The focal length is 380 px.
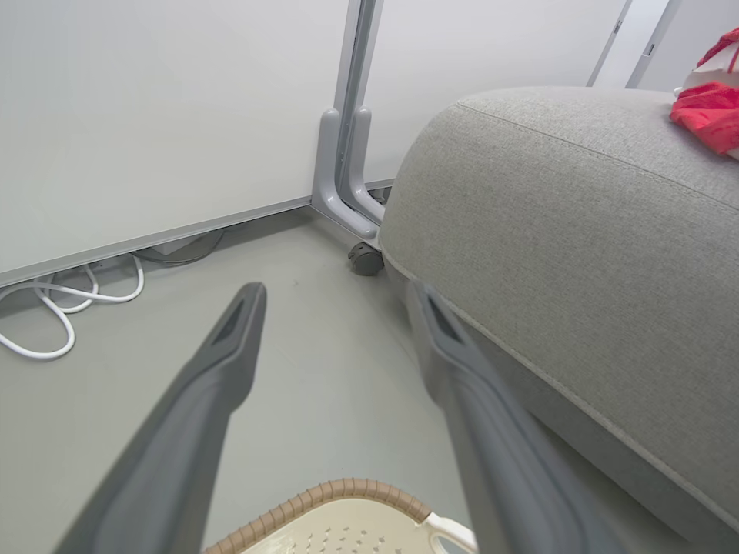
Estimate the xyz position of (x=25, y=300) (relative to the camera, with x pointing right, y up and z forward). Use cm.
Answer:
(-47.3, -3.3, 47.4)

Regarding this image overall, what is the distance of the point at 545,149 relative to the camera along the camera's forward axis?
355mm

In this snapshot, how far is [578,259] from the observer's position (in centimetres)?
34.1

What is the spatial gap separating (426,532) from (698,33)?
4.888 ft

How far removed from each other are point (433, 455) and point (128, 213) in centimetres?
49.4

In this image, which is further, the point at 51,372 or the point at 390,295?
the point at 390,295

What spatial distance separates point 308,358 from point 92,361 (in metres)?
0.266

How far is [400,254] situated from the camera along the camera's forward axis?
50.2cm

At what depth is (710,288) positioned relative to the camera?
282 mm

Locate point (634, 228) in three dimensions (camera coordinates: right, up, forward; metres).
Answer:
(0.215, 0.039, 0.309)

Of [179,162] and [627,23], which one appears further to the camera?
[627,23]

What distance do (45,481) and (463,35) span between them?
94.7 cm

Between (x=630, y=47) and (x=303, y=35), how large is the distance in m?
1.208

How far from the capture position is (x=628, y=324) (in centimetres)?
32.6

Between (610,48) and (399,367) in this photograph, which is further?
(610,48)

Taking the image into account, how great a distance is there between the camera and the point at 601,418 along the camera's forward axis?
0.367 m

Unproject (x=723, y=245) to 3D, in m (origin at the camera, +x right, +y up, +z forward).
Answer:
(0.259, 0.023, 0.276)

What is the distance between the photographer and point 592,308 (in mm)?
343

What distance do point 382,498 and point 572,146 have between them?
1.093 ft

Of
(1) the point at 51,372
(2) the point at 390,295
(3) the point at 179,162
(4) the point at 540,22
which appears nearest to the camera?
(1) the point at 51,372

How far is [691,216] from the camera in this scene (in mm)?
289

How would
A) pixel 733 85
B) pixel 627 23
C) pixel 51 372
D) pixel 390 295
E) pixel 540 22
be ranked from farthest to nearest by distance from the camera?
pixel 627 23, pixel 540 22, pixel 390 295, pixel 51 372, pixel 733 85

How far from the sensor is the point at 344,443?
16.87 inches
